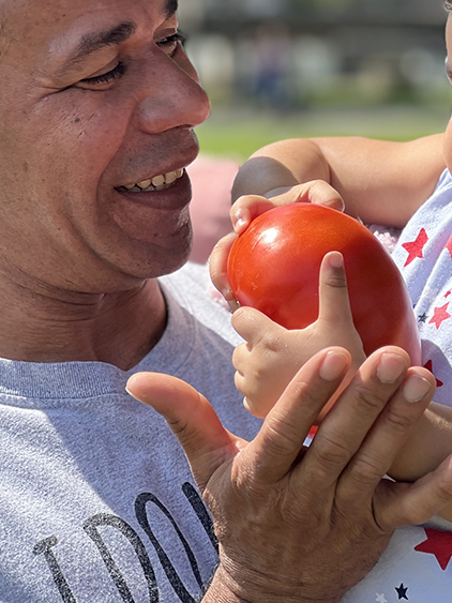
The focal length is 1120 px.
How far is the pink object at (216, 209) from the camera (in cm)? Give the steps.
Opposite edges: (214, 157), (202, 264)
Physical span ≈ 28.4 cm
Span in the image = √((214 - 202)² + (264 - 157)²) = 108 px
Distance = focal length × physical span / span in the image = 1120 × 28.4 / 108 = 294.5 cm
